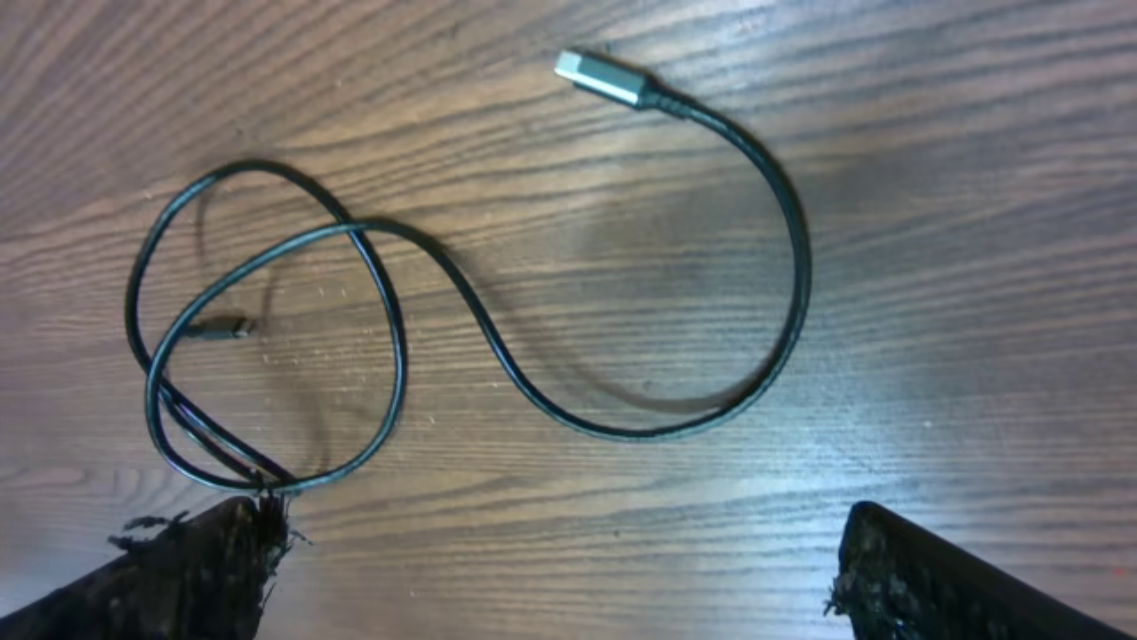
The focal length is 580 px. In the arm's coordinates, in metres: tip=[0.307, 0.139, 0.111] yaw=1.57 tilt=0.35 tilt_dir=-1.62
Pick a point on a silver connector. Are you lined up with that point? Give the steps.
Silver connector: at (594, 72)
Where the gripper would land: (684, 286)
Error right in the image ≈ -0.032 m
Error up in the image ≈ 0.068 m
Image right, in the arm's axes = (cos(yaw), sin(yaw)) = (cos(1.57), sin(1.57)) = (0.001, 1.000)
Image up, in the arm's axes = (-sin(yaw), cos(yaw)) = (-1.000, 0.001)
Move = error right × image right + error up × image up = -0.032 × (0.001, 1.000) + 0.068 × (-1.000, 0.001) = (-0.068, -0.032) m
Target = tip + move = (0.307, 0.139) + (-0.068, -0.032) = (0.239, 0.107) m
Length of the move = √((-0.068)² + (-0.032)²) = 0.075 m
Lined up (within 0.02 m)? 0.075 ≥ 0.02, so no
